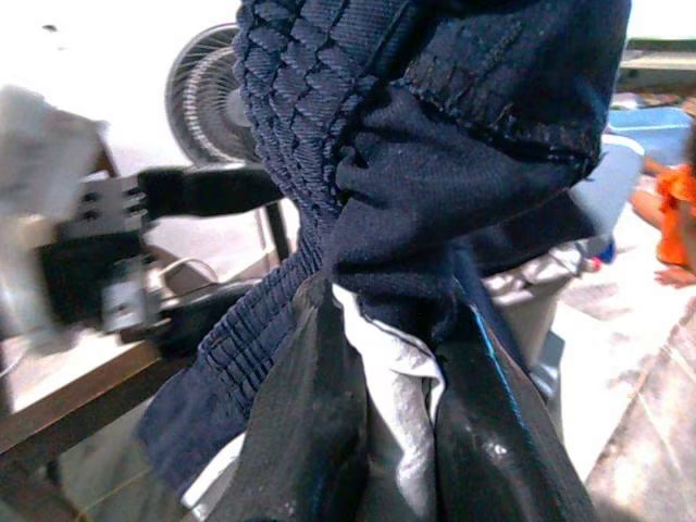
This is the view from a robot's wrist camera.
Check: pixel 420,41 nearer than 3cm to camera? no
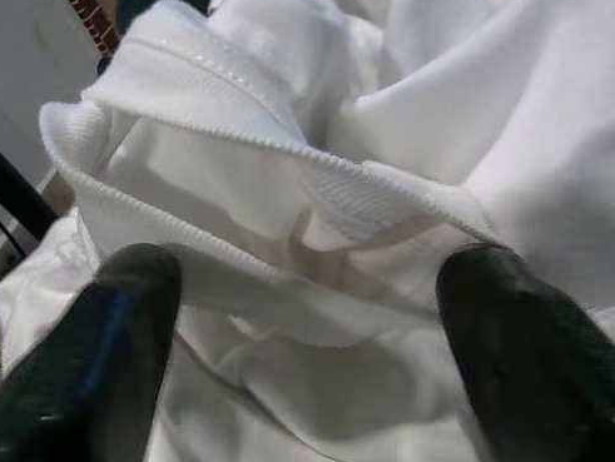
Check: pixel 529,163 nearer than 23cm to camera? yes
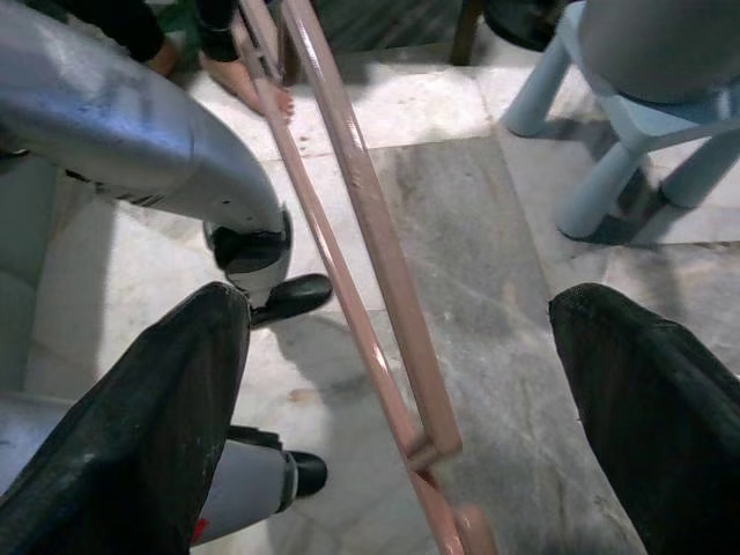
Check: pixel 602,67 nearer than 100cm to camera? yes
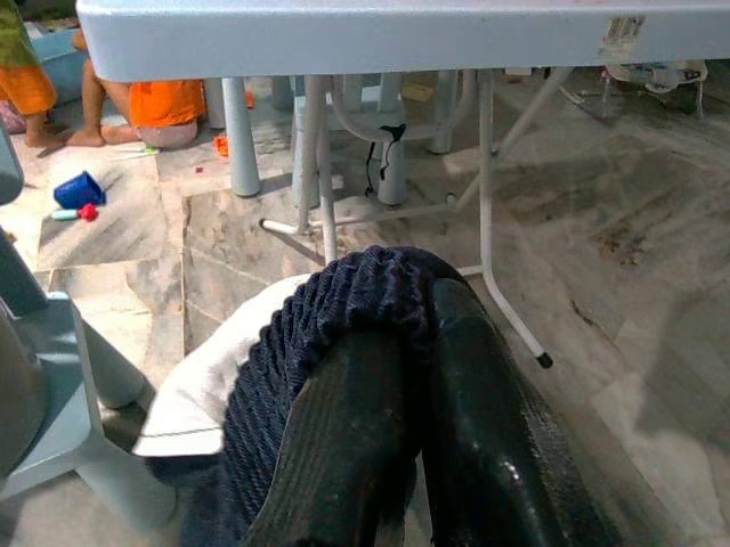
Check: pixel 608,467 nearer than 38cm to camera? no
